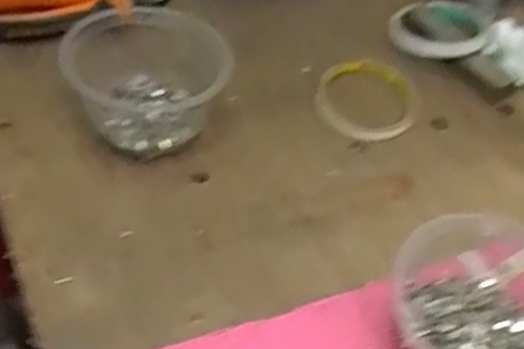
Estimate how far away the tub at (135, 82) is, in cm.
54.5
